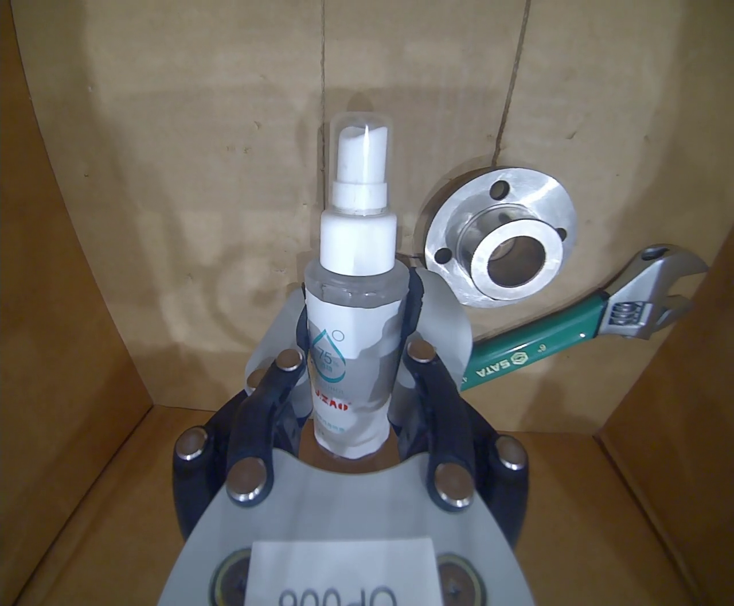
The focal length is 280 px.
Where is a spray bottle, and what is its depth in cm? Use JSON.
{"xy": [355, 284], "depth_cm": 9.1}
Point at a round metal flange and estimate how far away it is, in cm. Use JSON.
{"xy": [500, 236], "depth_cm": 9.3}
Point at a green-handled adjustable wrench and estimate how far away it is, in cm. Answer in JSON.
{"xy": [635, 306], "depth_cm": 11.1}
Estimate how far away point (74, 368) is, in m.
0.122
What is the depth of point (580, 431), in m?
0.162
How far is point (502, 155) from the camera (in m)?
0.096
